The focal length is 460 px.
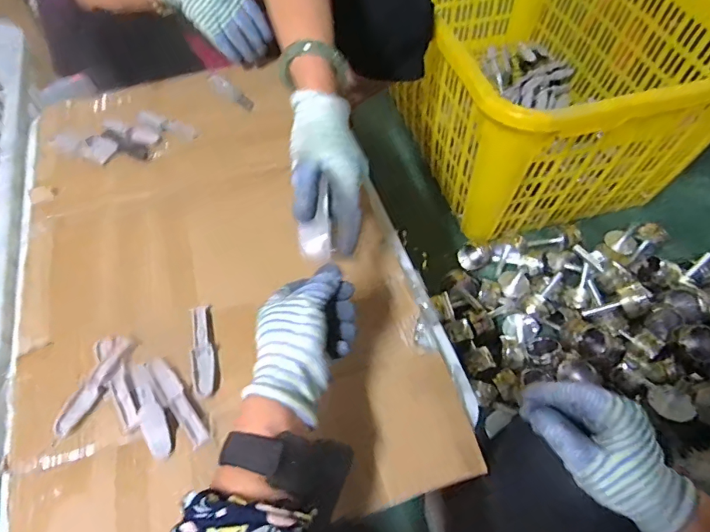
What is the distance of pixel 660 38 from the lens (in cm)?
112.6

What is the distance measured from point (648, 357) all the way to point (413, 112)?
0.74 meters

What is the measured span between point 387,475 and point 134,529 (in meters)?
0.23

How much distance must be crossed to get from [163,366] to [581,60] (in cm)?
138.4

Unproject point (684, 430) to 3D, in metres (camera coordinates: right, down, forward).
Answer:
(0.489, 0.246, 0.719)

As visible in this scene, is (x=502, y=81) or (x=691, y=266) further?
(x=502, y=81)

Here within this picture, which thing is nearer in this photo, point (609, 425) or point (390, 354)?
point (609, 425)

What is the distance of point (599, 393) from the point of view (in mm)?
384

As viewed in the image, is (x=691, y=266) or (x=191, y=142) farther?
(x=691, y=266)

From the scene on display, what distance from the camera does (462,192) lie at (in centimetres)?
102.4

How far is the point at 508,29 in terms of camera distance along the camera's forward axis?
1.54m

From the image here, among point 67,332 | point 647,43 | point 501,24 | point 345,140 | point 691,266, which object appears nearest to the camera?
point 345,140

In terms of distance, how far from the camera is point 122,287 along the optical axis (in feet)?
1.71

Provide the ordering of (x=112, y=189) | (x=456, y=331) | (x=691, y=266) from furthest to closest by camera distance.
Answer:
(x=691, y=266) → (x=456, y=331) → (x=112, y=189)

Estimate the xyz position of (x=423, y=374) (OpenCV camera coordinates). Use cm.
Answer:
(6.8, 11.1, 47.6)

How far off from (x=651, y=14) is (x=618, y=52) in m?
0.12

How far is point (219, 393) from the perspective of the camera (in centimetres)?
45.4

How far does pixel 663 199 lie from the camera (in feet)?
3.75

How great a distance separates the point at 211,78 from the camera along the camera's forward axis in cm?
72.3

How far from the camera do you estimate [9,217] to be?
590mm

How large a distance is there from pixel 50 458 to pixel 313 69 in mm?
458

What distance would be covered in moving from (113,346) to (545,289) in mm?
796

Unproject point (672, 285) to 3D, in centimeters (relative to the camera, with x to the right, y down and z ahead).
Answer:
(60.5, 3.8, 92.2)
